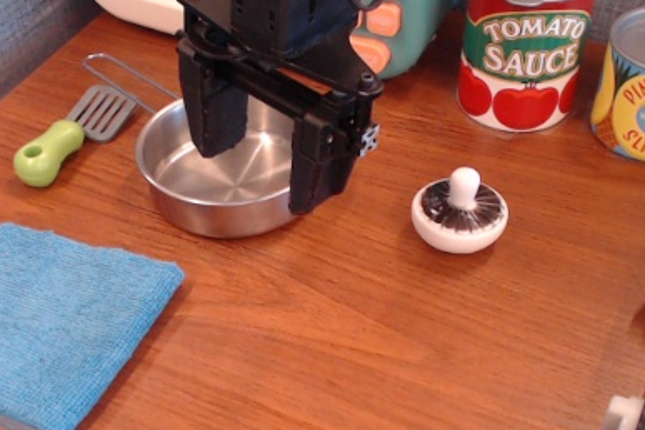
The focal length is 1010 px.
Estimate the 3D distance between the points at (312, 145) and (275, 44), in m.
0.04
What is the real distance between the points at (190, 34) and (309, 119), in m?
0.07
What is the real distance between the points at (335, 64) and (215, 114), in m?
0.07
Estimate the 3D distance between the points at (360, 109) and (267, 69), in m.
0.05
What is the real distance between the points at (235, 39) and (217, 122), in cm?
5.2
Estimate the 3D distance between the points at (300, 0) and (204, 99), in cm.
7.0
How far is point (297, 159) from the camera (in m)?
0.39
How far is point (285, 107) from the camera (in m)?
0.39
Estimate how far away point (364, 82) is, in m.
0.36
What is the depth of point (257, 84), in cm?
39.9
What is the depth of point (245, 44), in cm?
37.9
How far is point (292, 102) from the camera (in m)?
0.39
